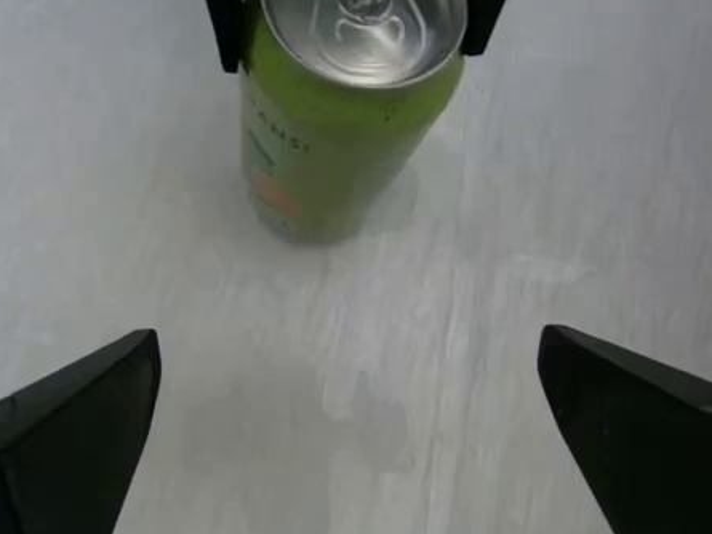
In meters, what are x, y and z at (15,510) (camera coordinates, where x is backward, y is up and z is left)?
(-0.057, -0.029, 0.040)

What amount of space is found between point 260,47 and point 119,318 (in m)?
0.147

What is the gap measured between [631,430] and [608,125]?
0.239 meters

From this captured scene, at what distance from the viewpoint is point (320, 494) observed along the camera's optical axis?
8.69 inches

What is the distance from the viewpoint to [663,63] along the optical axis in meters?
0.300

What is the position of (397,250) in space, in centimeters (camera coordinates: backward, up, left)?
(-25.3, 0.8, -1.9)

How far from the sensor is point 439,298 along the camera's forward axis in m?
0.250

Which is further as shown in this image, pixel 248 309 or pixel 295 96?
pixel 248 309

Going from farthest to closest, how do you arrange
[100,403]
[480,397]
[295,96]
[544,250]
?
[544,250] > [480,397] > [295,96] > [100,403]

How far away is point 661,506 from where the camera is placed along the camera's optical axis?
3.20 inches

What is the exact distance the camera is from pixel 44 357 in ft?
0.714

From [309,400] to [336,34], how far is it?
154mm

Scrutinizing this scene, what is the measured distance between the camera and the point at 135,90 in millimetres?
255

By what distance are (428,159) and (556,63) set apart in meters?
0.093

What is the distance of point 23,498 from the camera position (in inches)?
2.29

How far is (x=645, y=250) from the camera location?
0.887 feet

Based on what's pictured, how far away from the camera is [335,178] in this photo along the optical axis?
0.552 feet

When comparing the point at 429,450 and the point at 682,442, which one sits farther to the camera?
the point at 429,450

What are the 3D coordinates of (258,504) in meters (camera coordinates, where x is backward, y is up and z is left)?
(-0.216, -0.101, 0.042)

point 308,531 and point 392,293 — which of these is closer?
point 308,531

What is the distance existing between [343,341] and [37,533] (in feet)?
0.592

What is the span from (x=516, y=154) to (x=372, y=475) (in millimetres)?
172

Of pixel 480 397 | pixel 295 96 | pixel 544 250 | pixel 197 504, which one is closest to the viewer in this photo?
pixel 295 96
